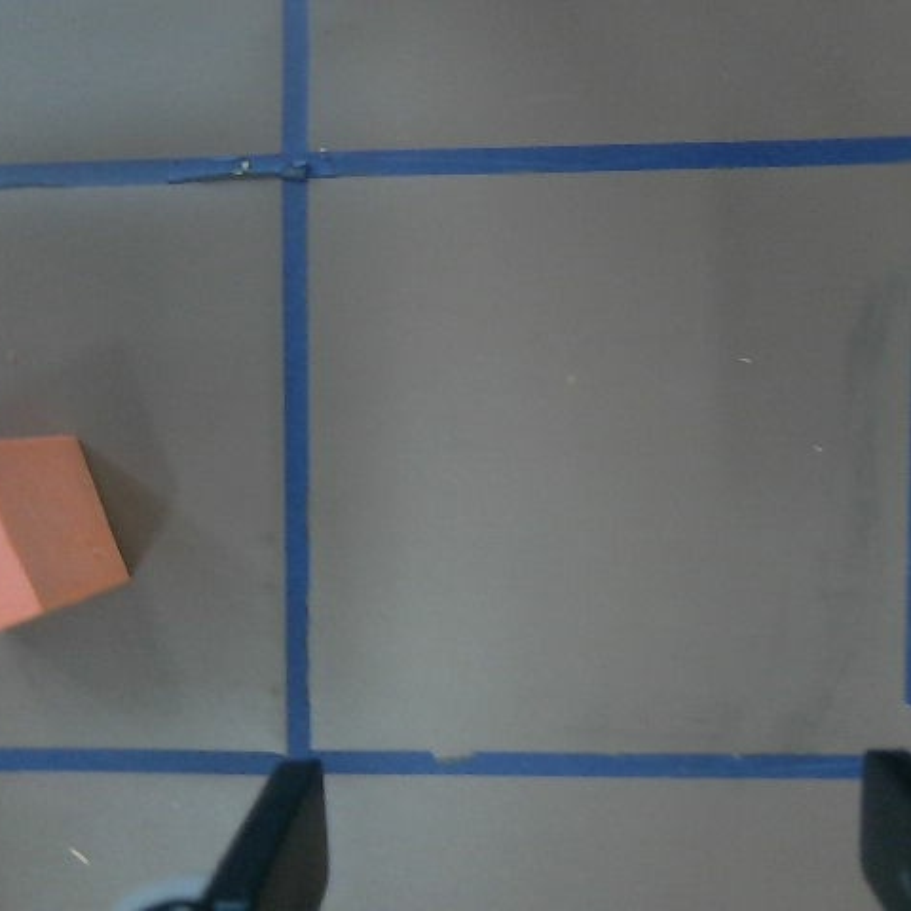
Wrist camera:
You're looking through the wrist camera. How would you move to aim straight at the orange cube?

18.5 cm to the left; 1.5 cm up

Quick one: depth of the orange cube?

around 29.8 cm

